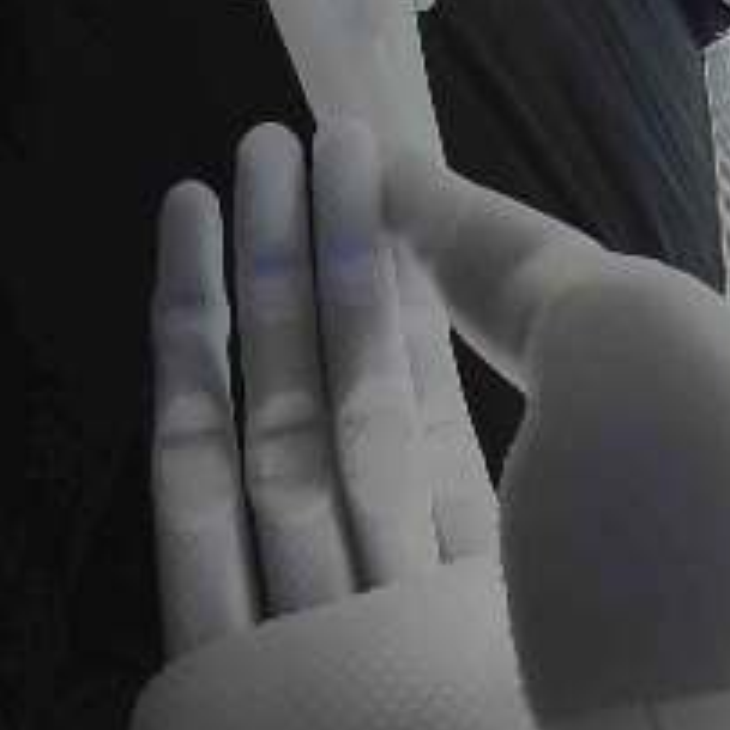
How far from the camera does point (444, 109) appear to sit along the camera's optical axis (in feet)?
2.325

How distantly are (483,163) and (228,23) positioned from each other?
424mm

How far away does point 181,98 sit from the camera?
0.469m

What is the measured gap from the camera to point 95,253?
0.406 m

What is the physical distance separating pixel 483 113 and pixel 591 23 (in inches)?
26.99

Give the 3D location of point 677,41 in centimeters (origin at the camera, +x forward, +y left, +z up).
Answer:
(170.0, -136.4, 122.7)

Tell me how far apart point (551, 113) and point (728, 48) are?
198.8cm

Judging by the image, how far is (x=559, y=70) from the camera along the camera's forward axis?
94.7 cm

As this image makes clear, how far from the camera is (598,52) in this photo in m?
1.096

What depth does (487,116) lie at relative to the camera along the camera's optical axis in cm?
76.1

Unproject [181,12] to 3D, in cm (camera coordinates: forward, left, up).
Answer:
(47.9, 22.0, 29.5)

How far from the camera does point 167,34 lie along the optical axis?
46.8 cm

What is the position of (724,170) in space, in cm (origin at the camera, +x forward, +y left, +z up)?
(155.6, -145.7, 66.3)

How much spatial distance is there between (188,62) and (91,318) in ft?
0.768

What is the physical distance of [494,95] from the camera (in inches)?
30.90

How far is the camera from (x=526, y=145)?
32.04 inches

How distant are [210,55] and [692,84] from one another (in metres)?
2.127

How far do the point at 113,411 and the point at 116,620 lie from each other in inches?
5.29
